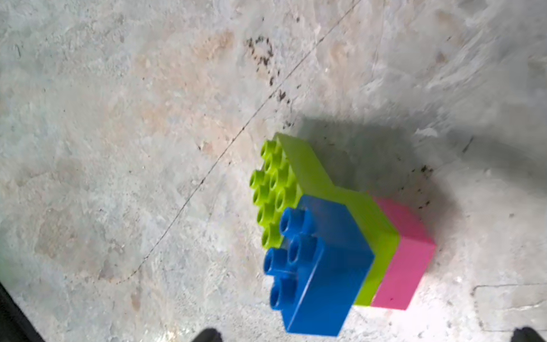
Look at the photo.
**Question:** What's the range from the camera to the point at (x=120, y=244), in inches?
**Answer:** 12.0 in.

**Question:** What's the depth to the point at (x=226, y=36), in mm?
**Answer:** It's about 233 mm away.

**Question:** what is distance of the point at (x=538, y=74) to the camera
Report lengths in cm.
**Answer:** Maybe 13.4 cm.

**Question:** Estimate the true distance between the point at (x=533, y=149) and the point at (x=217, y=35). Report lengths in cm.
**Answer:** Close to 18.5 cm.

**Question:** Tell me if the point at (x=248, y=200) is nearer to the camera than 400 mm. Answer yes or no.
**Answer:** yes

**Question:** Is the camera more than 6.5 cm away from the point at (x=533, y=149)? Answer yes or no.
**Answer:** yes

